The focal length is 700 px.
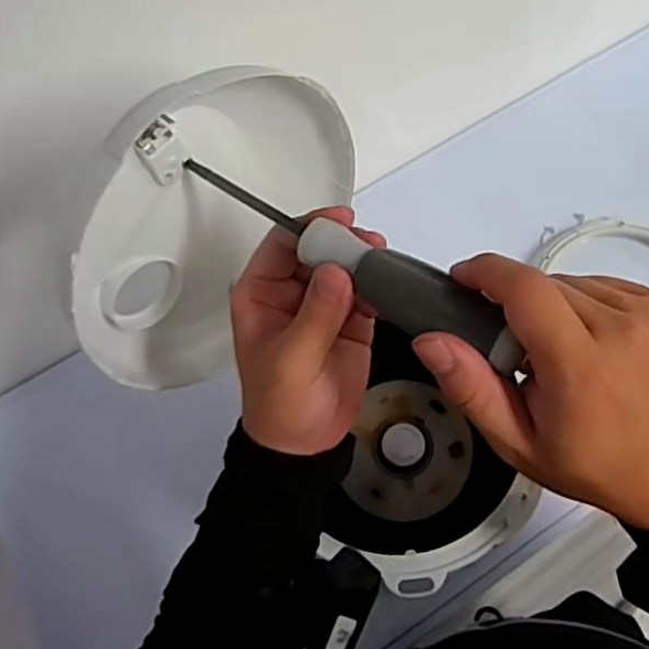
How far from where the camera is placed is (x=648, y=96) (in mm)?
773

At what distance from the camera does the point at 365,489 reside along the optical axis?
0.575 meters

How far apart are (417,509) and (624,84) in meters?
0.557

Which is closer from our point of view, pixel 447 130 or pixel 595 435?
pixel 595 435

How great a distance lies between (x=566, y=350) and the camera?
25.2 cm

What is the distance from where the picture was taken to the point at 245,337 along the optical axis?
368 millimetres

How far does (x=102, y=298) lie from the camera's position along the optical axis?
1.352ft

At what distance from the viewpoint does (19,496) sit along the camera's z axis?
27.86 inches

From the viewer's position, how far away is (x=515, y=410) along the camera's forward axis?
27.9cm

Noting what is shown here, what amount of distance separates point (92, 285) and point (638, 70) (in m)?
0.697

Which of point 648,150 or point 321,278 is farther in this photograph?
point 648,150

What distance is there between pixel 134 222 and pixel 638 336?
26.7 centimetres

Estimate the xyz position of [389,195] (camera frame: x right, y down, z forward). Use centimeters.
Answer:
(7.4, -14.6, 78.0)

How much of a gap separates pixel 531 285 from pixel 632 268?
47.9cm

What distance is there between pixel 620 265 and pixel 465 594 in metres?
0.347

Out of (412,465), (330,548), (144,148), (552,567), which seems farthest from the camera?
(552,567)

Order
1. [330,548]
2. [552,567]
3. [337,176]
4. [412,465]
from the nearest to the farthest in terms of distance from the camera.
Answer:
[330,548], [337,176], [412,465], [552,567]

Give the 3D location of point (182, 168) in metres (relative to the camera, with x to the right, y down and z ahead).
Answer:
(-0.077, -0.086, 0.387)

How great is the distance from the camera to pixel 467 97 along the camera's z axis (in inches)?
30.05

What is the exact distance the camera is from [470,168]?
778 millimetres

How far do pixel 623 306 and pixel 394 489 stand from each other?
0.336m

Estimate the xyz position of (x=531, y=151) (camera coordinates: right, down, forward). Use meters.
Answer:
(0.237, -0.197, 0.767)

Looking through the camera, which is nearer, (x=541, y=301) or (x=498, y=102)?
(x=541, y=301)
